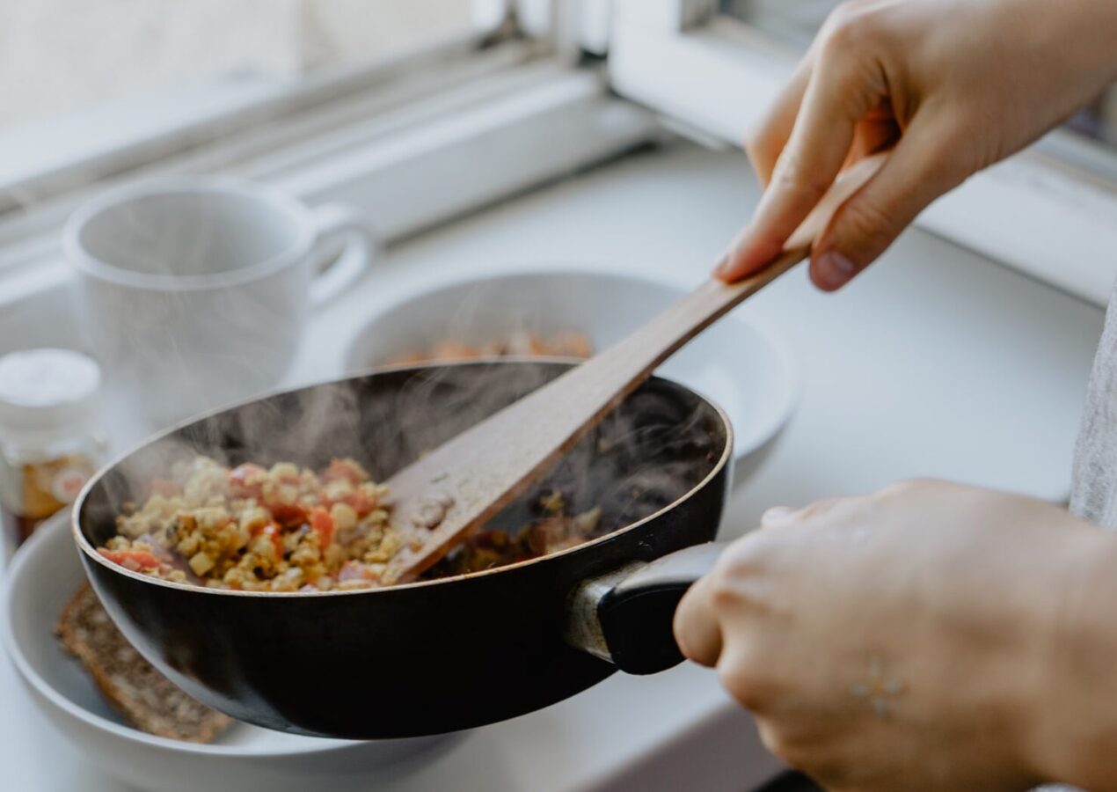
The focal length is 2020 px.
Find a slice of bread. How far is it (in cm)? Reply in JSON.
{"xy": [133, 675], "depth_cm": 76.9}
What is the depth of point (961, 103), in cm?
76.3
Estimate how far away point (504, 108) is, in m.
1.105
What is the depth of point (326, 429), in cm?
79.5
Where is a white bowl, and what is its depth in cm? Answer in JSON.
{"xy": [603, 319], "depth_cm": 96.0}
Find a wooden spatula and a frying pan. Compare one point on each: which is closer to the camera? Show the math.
Wooden spatula: pixel (563, 410), depth ≈ 75.0 cm
Frying pan: pixel (431, 619), depth ≈ 63.8 cm
Comparison: 63.8 < 75.0
Closer: frying pan
